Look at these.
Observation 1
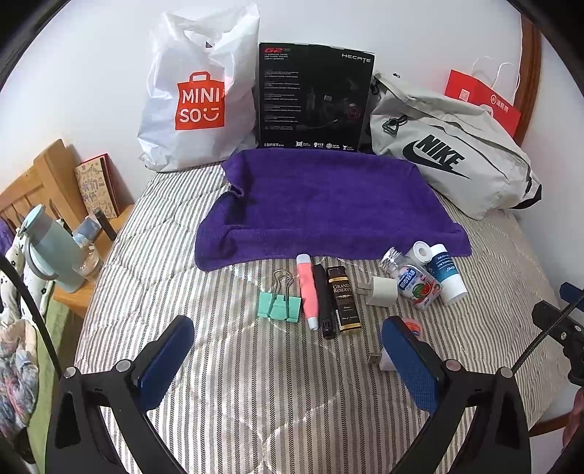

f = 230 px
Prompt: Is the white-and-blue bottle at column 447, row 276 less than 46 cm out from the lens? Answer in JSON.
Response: {"answer": true}

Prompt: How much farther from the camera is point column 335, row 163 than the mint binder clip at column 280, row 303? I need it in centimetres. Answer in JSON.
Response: {"answer_cm": 16.0}

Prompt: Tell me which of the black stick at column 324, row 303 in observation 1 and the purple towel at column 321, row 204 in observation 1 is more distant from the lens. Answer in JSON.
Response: {"answer": "purple towel"}

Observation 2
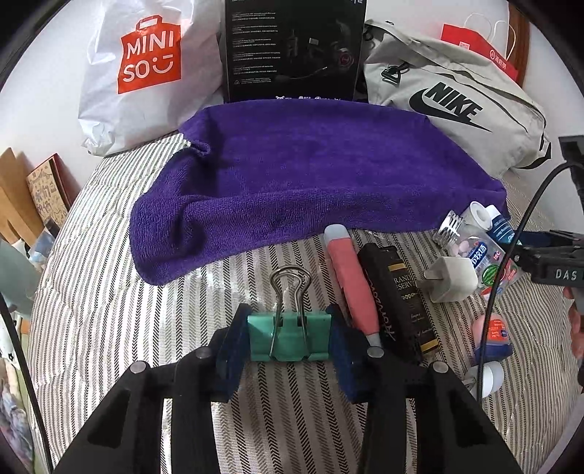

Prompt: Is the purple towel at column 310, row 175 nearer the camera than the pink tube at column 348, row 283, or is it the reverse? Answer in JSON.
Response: {"answer": "pink tube"}

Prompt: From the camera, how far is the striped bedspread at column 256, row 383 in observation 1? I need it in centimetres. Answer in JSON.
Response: {"answer_cm": 17.8}

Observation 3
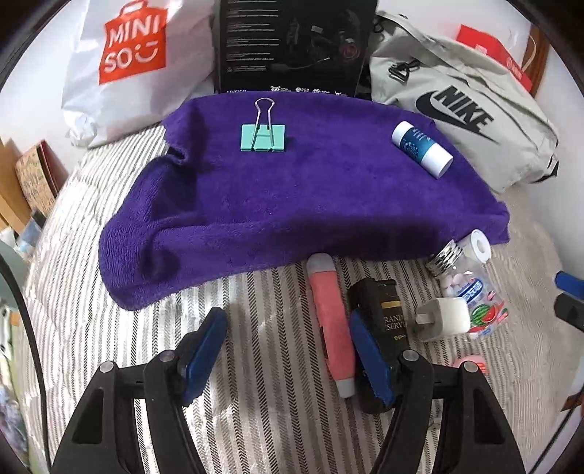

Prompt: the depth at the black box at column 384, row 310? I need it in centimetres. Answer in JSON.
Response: {"answer_cm": 12.4}

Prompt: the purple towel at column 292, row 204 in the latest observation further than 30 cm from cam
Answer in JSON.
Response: {"answer": false}

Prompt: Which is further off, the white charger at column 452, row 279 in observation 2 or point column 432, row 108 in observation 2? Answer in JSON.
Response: {"answer": "point column 432, row 108 in observation 2"}

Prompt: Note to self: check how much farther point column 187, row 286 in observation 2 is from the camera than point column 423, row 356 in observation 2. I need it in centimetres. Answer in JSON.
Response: {"answer_cm": 3.2}

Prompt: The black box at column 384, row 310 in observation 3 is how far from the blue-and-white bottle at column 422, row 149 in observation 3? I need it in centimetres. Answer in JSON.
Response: {"answer_cm": 19.6}

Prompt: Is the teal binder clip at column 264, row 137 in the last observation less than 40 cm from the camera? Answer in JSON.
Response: {"answer": true}

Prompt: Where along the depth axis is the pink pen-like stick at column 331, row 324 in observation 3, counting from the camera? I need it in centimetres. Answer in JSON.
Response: {"answer_cm": 11.6}

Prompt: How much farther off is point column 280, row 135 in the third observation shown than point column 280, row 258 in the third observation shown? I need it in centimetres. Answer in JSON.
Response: {"answer_cm": 6.2}

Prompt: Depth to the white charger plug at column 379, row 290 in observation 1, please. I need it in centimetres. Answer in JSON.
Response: {"answer_cm": 21.5}

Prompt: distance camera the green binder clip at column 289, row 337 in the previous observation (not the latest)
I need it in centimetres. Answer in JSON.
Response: {"answer_cm": 10.5}

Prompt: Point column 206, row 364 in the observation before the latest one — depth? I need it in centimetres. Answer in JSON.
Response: {"answer_cm": 6.8}

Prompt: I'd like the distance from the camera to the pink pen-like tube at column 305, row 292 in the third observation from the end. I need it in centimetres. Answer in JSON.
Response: {"answer_cm": 22.8}

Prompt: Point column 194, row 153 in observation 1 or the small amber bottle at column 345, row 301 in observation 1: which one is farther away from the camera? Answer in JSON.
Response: {"answer": "point column 194, row 153 in observation 1"}

